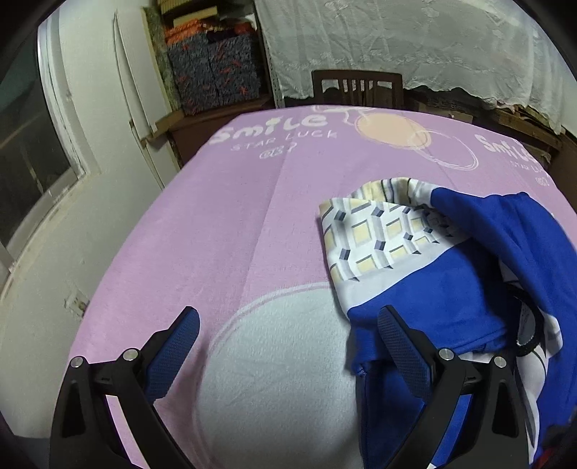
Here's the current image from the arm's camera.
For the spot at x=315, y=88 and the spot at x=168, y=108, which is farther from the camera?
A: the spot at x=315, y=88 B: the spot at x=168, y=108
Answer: B
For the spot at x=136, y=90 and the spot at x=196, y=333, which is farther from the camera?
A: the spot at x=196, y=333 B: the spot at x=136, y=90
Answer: B
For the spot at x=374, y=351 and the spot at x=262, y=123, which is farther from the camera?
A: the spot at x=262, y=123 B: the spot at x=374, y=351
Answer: A
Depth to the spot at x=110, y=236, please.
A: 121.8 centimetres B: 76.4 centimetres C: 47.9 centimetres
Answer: B
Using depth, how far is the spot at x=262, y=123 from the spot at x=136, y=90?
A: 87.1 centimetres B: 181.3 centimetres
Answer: A
